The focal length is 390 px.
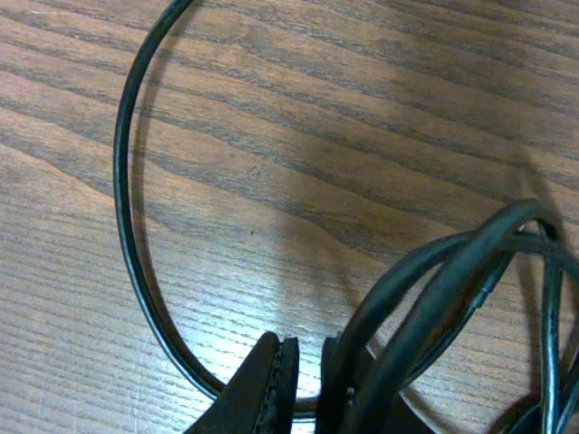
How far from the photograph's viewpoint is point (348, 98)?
13.5 centimetres

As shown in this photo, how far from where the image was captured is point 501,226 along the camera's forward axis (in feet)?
0.404

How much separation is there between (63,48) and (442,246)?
0.155 metres

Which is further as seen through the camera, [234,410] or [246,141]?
[246,141]

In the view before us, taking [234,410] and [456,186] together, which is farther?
[456,186]

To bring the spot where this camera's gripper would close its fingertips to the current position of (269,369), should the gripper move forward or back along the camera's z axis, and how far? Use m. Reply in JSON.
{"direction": "back", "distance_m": 0.018}

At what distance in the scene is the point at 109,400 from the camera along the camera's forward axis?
14.9 cm

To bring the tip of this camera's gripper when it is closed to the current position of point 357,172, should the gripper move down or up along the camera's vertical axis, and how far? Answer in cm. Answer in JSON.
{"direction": "up", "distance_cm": 4.9}

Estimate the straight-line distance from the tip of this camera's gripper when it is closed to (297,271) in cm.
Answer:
4.6

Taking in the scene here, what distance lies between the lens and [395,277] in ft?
0.429

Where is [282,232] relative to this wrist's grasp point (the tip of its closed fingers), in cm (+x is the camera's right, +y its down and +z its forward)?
(-0.6, -2.9, 4.4)

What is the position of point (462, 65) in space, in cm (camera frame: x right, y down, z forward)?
(5.9, -5.2, 13.0)

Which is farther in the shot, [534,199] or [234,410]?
[534,199]

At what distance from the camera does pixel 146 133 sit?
14.5 centimetres

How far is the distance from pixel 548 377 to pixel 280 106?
0.129 m

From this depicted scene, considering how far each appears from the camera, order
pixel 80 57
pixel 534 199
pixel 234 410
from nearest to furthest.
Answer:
pixel 234 410
pixel 534 199
pixel 80 57

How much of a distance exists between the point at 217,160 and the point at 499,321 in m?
0.113

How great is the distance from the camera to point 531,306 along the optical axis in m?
0.129

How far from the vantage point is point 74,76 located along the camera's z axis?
0.485 ft

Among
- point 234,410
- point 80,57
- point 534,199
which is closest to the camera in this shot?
point 234,410

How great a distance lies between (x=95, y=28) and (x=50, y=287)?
0.098 metres

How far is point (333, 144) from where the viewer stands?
0.447 feet

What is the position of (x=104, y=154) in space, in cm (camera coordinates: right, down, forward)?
(-6.8, -2.3, 14.7)

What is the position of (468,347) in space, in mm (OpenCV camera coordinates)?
(62, 45, 132)

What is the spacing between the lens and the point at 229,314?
0.467 ft

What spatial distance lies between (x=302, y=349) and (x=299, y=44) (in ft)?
0.353
